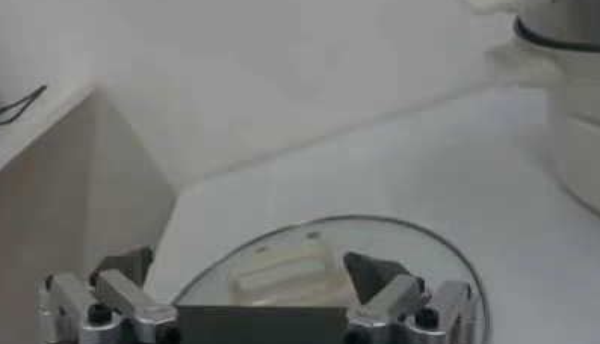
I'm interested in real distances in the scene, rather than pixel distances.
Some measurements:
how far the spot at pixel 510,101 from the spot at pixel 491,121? 46 mm
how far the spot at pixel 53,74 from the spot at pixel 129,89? 112 mm
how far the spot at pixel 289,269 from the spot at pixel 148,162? 407 mm
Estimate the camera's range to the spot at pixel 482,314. 371 mm
